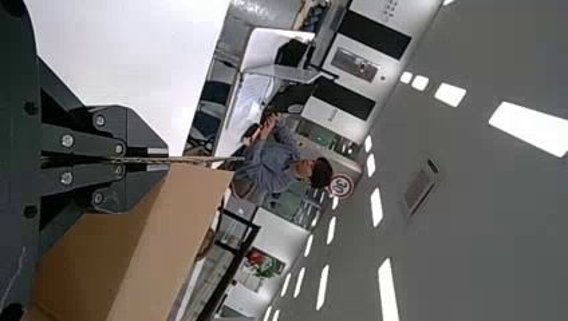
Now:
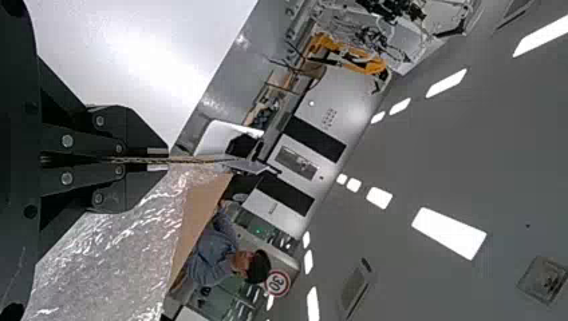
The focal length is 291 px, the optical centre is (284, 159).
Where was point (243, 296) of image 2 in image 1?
[310, 197]
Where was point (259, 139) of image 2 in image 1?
[309, 44]
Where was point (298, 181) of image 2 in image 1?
[357, 84]
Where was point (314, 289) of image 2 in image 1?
[377, 190]
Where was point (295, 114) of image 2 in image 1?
[350, 8]
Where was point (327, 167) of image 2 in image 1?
[389, 66]
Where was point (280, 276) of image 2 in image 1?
[343, 179]
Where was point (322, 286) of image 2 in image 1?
[385, 188]
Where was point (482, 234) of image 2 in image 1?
out of view
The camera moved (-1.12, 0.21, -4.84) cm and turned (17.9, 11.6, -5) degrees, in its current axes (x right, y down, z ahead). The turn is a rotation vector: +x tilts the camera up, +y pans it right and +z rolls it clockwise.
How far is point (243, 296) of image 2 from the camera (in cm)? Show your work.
Match in image 1: (310, 197)
Lens distortion: small
Corrected for the turn = (310, 197) rotated by (-17.9, -11.6, 5) degrees = (242, 297)
Shift in x = 242 - 243 = -1 px, too small to triangulate
Depth by eye ≈ 1110.0 cm
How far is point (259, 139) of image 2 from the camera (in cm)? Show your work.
Match in image 1: (309, 44)
Lens distortion: small
Corrected for the turn = (309, 44) rotated by (-17.9, -11.6, 5) degrees = (255, 140)
Shift in x = 255 - 259 = -4 px, too small to triangulate
Depth by eye ≈ 169.1 cm
